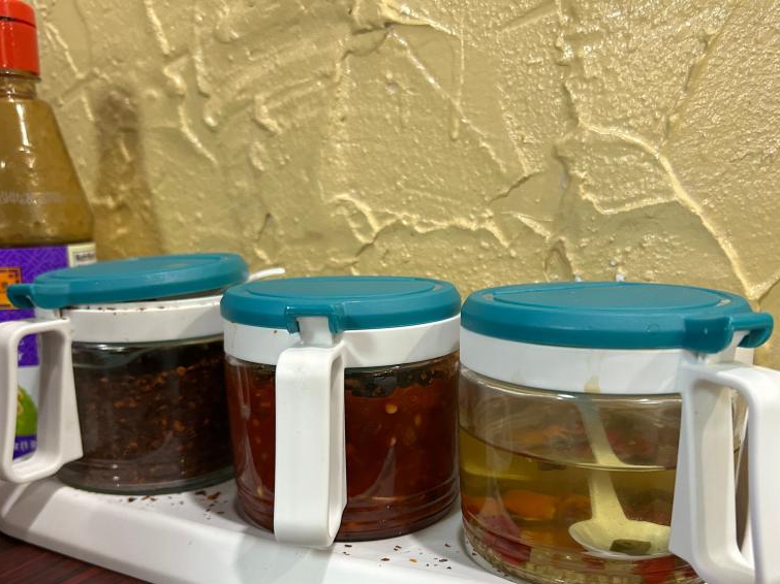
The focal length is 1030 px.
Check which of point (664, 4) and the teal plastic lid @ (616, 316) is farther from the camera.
point (664, 4)
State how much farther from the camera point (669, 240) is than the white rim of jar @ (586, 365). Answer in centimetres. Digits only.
9.2
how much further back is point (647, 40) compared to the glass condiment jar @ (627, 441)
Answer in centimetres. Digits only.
7.1
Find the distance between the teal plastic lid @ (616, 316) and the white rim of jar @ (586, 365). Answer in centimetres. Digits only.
1.7
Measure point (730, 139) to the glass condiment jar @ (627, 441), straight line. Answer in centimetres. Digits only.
13.5
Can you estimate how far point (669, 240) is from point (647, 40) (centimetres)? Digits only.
7.5
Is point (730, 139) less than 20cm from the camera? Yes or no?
no
